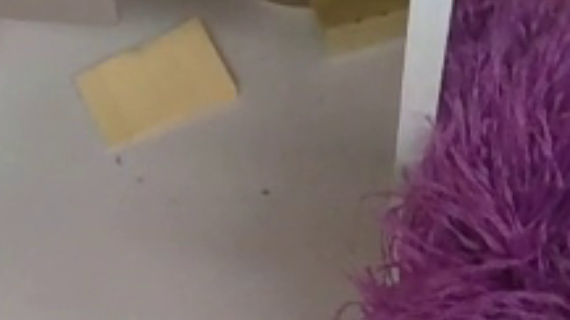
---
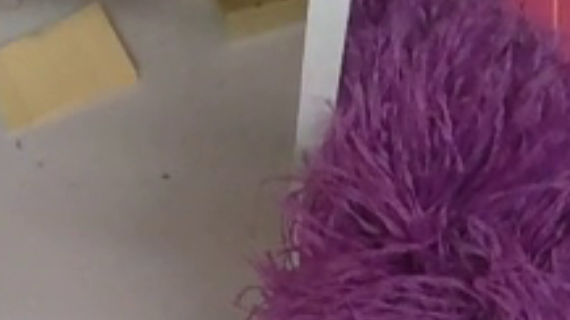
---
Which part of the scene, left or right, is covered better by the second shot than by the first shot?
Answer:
Right.
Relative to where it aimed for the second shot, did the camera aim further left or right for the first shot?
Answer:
Left.
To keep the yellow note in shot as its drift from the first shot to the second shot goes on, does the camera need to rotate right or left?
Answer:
Left.
